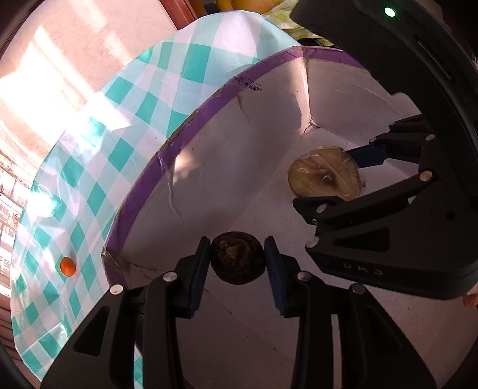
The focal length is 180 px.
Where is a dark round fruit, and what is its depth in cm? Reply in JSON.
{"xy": [238, 257], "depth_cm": 10.3}
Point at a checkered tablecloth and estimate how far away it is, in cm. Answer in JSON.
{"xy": [89, 167], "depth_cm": 31.6}
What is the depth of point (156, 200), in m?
0.123
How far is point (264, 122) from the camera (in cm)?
17.5
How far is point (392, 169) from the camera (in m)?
0.158
